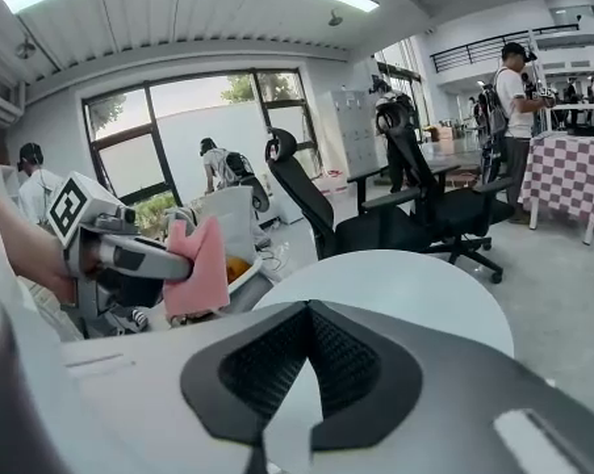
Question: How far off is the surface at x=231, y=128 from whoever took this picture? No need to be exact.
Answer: About 2.7 metres

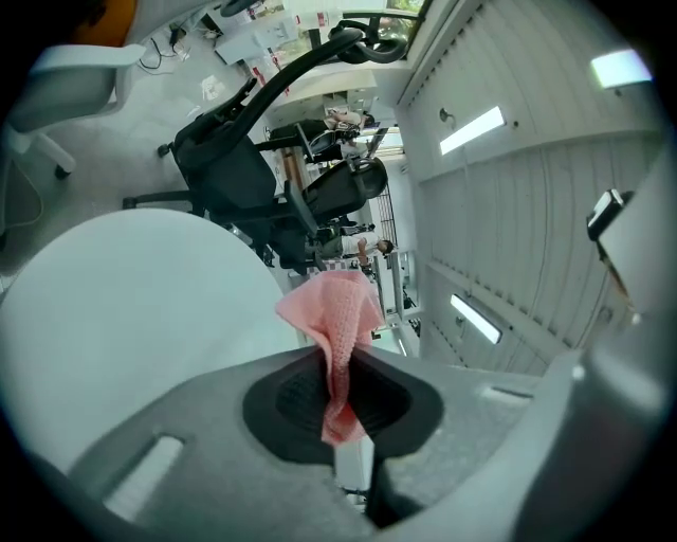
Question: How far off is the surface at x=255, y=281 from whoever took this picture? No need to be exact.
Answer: About 0.3 metres

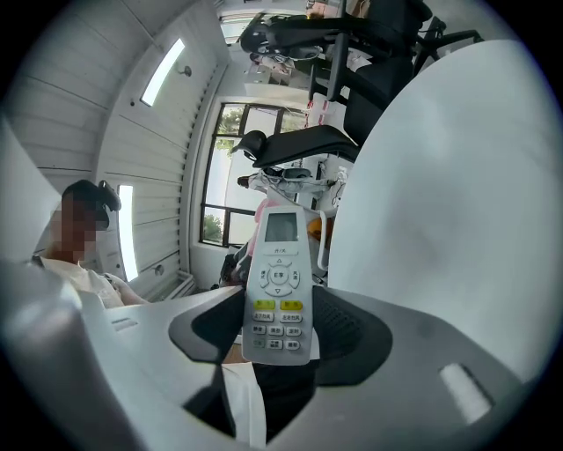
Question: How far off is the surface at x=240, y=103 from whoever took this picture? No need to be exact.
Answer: About 2.5 metres

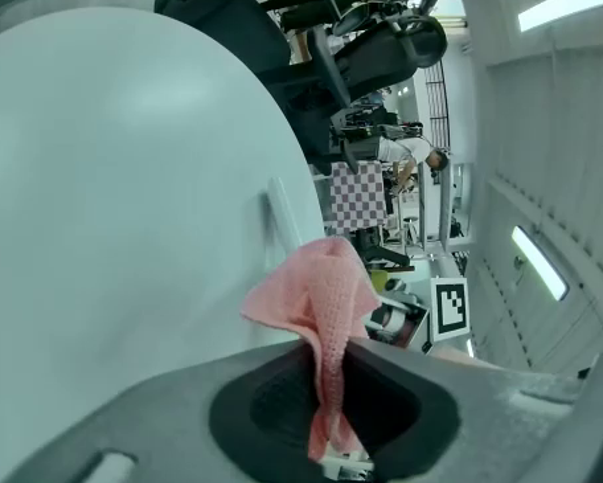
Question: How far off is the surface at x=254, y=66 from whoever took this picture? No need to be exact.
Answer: About 0.5 metres

